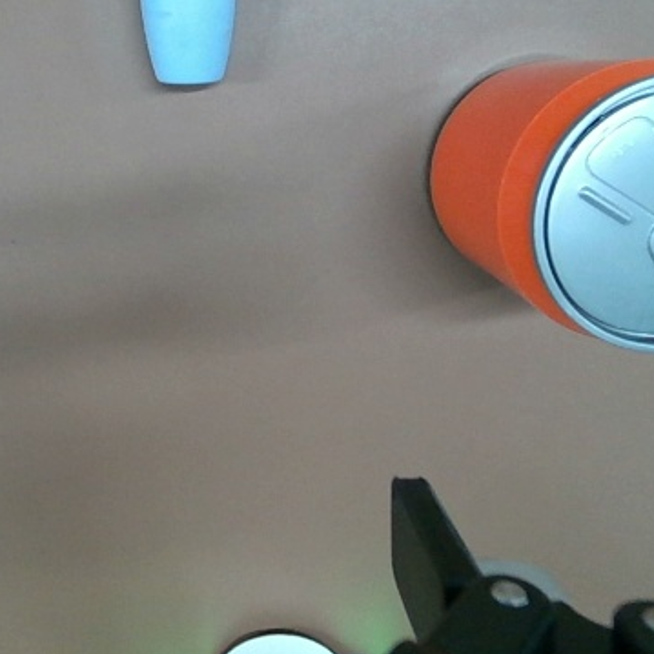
Input: Considering only vertical motion in the image, which direction moves the gripper away from the can at (631, 194)? Format: JSON
Output: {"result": "down"}
Input: If the goal is to move the gripper away from the can at (631, 194), is the correct sideways direction left or right? Format: JSON
Output: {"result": "left"}
Input: Would the fingertips undershoot the level of the can at (631, 194) were the gripper moved 400 millimeters forward along its axis? Format: JSON
Output: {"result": false}
